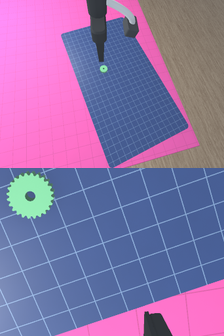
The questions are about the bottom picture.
Input: how far till the fingertips are even with the gear
Give it in cm. Digits only.
Output: 16.9
Input: how far left right up down to get on the gear
Give it in cm. Digits only. Positive means right and up.
Output: (-3.5, +0.0)
